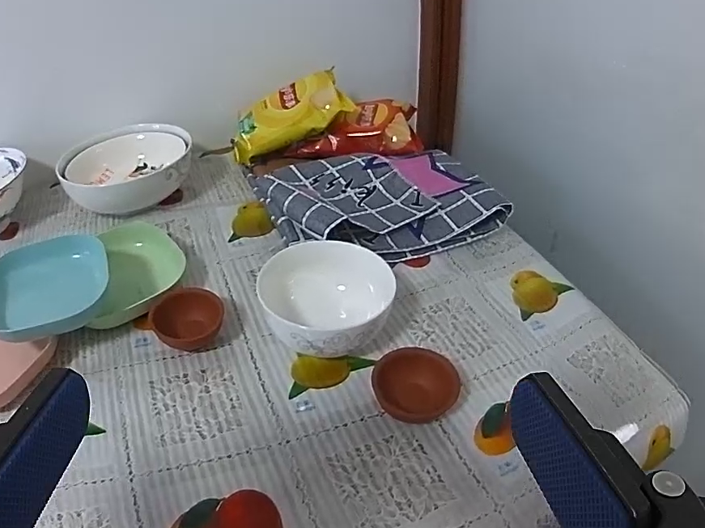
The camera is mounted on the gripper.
**Question:** Quick check: the white bowl at <324, 295> wider than 10 inches?
**Answer:** No.

**Question:** Report the depth value at the white bowl at <324, 295>.
**Answer:** 19.2 inches.

**Question:** Estimate how far from the lens the green plate is.
**Answer:** 22.0 inches.

